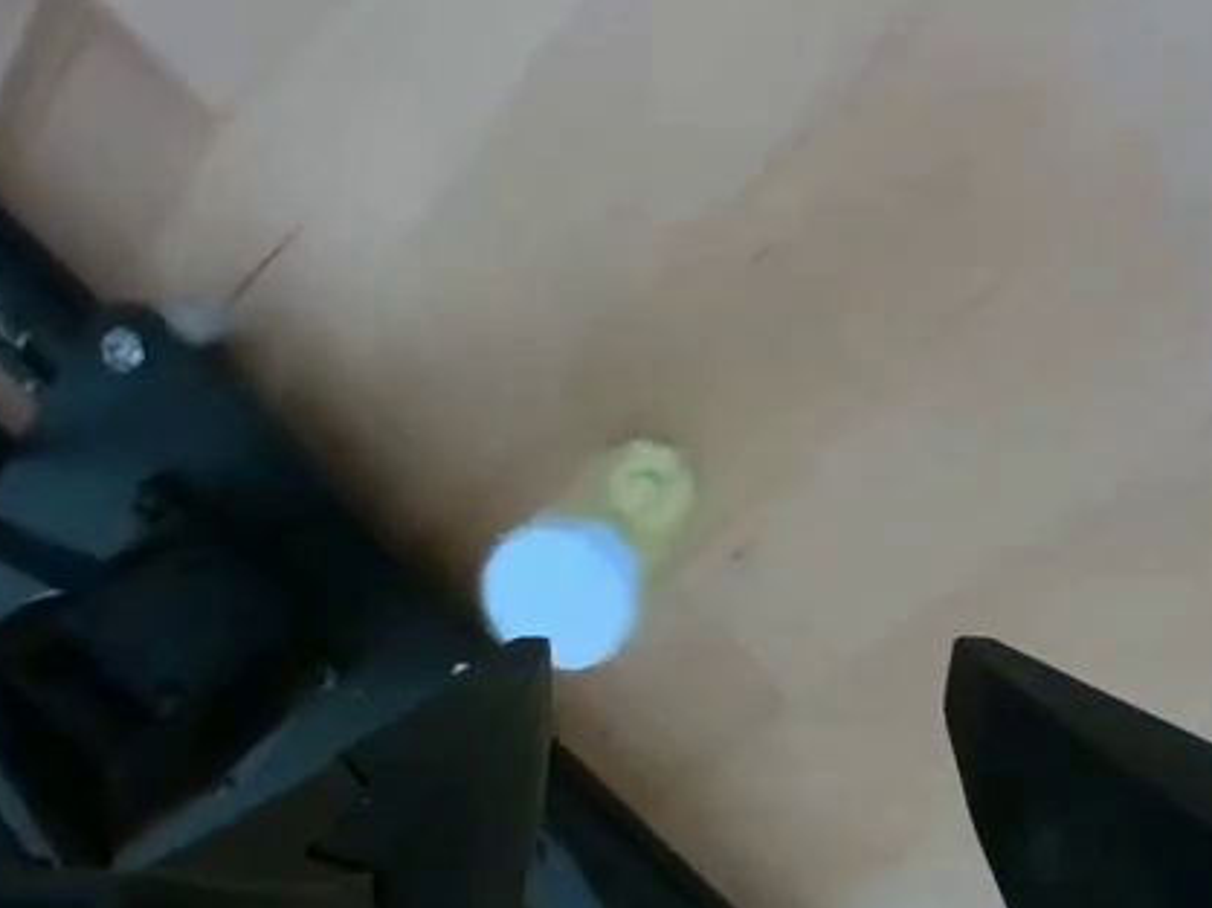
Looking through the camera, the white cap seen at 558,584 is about 160 mm away.
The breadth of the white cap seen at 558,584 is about 27 mm.
